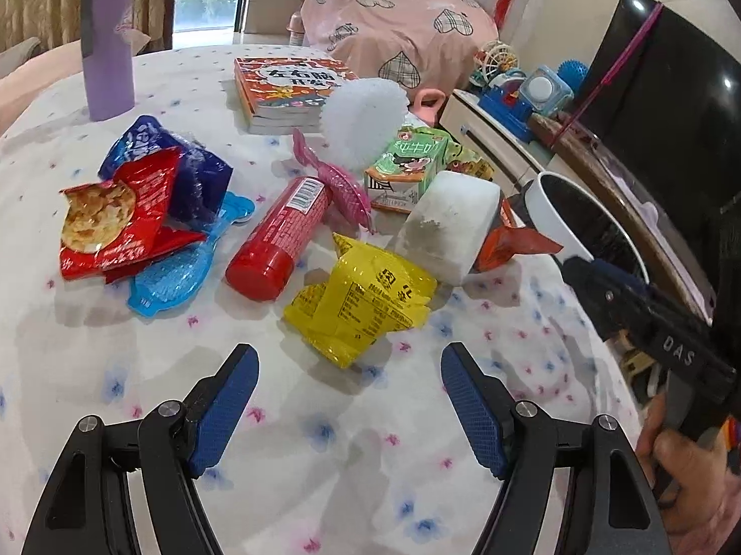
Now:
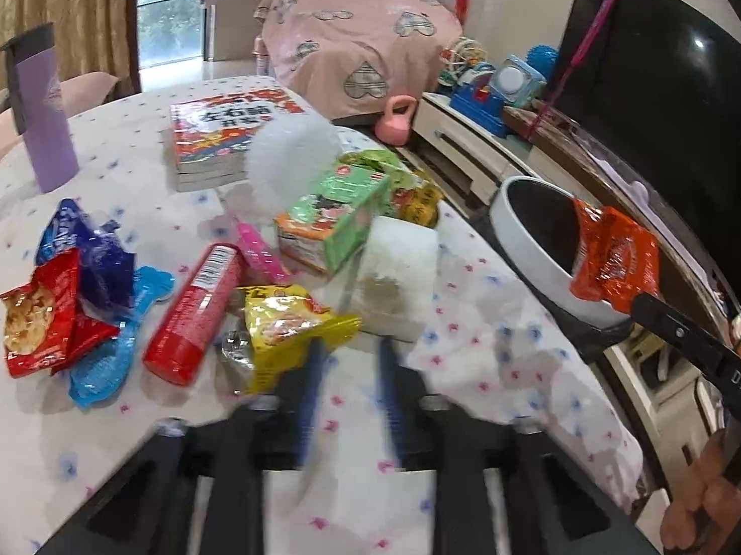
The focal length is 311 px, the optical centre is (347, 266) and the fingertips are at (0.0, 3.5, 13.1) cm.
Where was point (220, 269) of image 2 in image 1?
[312, 197]
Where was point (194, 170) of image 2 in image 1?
[270, 115]
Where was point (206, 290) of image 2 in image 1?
[301, 212]
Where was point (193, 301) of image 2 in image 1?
[289, 219]
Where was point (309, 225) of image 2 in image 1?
[399, 173]
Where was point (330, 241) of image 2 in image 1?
[424, 183]
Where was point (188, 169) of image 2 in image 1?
[265, 113]
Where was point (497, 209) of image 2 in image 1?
[531, 194]
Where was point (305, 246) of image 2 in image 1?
[397, 189]
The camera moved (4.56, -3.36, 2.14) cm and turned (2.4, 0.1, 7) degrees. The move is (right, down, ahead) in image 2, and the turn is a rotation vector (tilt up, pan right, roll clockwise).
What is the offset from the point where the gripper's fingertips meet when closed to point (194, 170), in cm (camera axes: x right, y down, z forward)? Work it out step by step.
Match in image 1: (270, 115)
Lens distortion: too large to triangulate
Depth ~ 23.6 cm
Right of the camera ~ -13.1 cm
Down from the camera ~ -8.4 cm
Offset = (right, down, depth) - fingertips = (-13.1, -8.4, 23.6) - (0.0, 3.5, 13.1) = (-13.1, -11.9, 10.5) cm
Would the fingertips close on that exact spot? no
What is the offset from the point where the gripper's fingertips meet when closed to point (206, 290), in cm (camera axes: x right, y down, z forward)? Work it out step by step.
Match in image 1: (301, 212)
Lens distortion: too large to triangulate
Depth ~ 15.6 cm
Right of the camera ~ -7.6 cm
Down from the camera ~ 1.3 cm
Offset = (right, down, depth) - fingertips = (-7.6, 1.3, 15.6) - (0.0, 3.5, 13.1) = (-7.6, -2.2, 2.5) cm
Would the fingertips close on that exact spot? no
